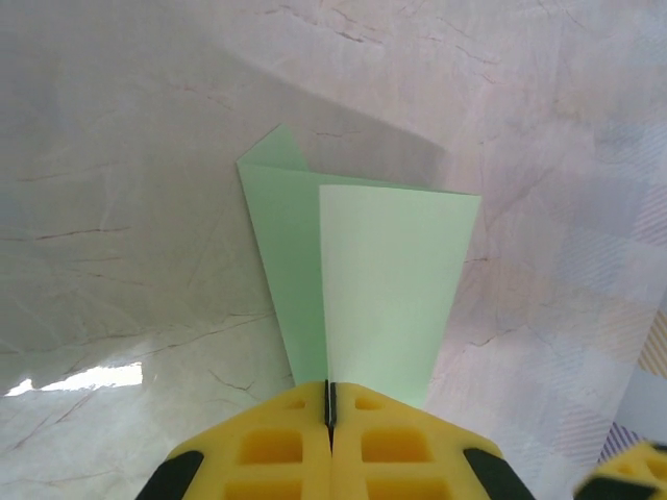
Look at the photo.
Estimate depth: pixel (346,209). 5.0 inches
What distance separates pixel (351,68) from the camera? 4.6 inches
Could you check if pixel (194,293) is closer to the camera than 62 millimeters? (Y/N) N
